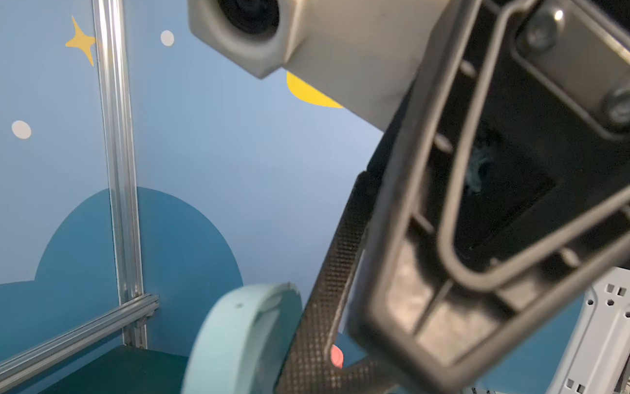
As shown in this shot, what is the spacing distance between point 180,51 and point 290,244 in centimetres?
36.2

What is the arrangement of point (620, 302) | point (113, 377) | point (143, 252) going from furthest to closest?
point (143, 252) > point (113, 377) > point (620, 302)

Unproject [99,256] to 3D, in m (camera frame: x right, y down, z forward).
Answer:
(-0.397, 0.110, 0.660)

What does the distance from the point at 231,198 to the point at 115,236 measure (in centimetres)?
23.9

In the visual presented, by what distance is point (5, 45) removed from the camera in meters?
0.543

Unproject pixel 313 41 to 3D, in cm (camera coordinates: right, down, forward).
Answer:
(0.1, -4.5, 11.4)

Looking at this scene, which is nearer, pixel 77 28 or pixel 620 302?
pixel 620 302

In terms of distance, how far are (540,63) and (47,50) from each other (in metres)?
0.702

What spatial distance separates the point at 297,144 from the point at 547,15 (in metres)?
0.555

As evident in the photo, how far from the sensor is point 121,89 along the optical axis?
668 mm

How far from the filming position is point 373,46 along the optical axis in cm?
11.0

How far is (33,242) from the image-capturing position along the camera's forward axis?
0.563 metres

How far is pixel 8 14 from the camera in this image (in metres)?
0.547

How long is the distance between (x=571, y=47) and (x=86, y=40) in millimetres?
740

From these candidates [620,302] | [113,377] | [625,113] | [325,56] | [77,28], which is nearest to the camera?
[625,113]

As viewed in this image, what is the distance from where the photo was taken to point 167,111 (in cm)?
66.4

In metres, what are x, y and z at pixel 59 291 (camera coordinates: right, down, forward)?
(-0.425, 0.154, 0.595)

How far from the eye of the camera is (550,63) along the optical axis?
6.9 centimetres

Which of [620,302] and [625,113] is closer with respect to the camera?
[625,113]

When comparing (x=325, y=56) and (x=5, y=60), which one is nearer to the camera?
(x=325, y=56)

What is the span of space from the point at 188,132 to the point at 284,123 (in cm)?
18.0

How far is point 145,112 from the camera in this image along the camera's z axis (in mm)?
673

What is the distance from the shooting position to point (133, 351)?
66.0 cm
